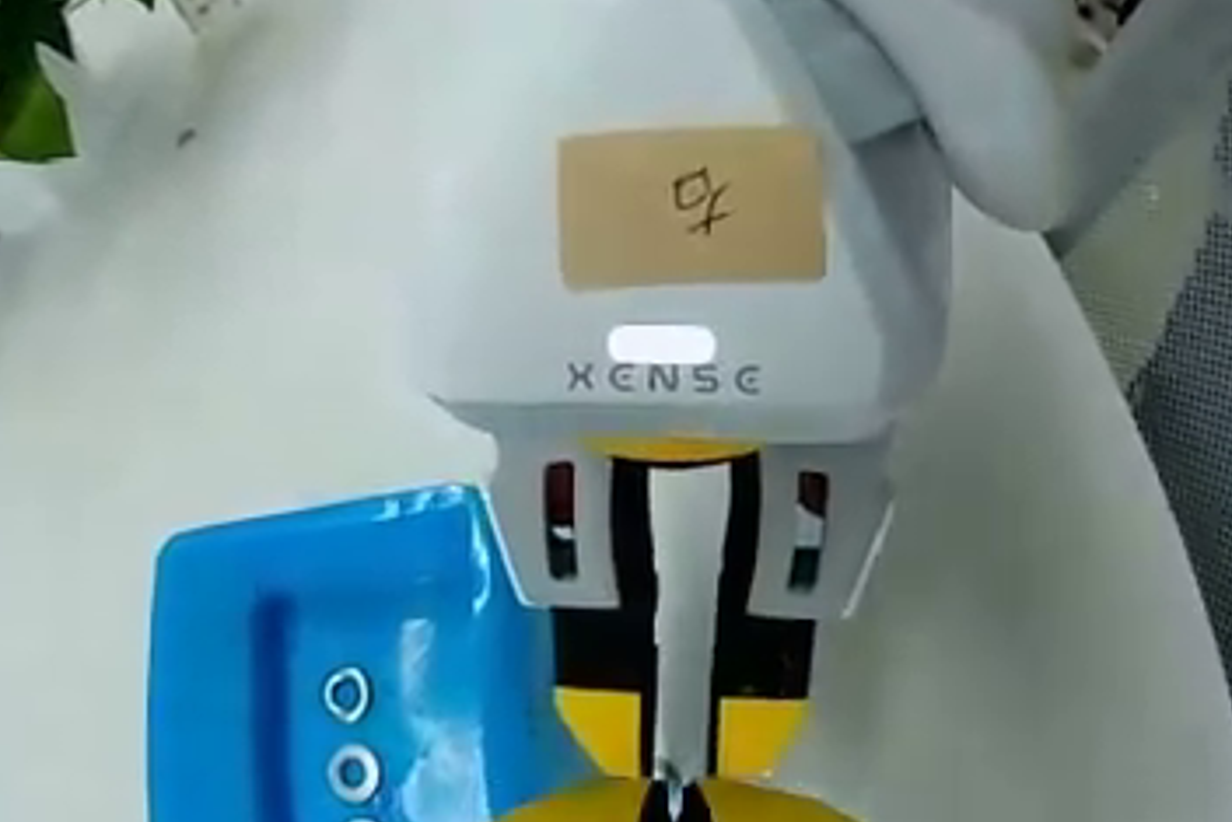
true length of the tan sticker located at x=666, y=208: 25 millimetres
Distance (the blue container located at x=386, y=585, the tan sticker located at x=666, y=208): 208 millimetres
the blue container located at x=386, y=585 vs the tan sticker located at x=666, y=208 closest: The tan sticker
